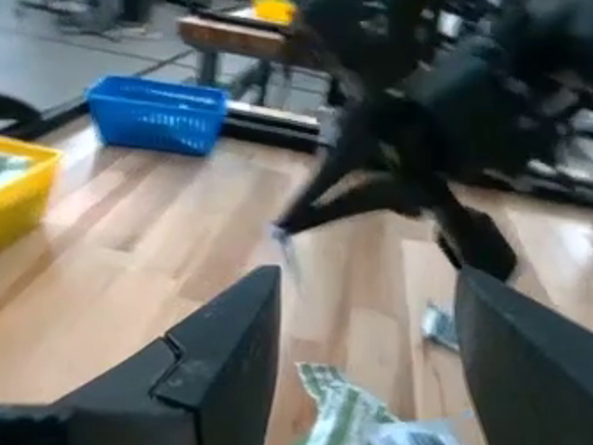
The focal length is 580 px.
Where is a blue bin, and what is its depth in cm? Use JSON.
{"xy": [153, 116], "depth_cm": 65.4}
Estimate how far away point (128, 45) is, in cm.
395.2
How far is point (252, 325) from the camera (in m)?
0.080
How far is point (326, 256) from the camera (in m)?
0.511
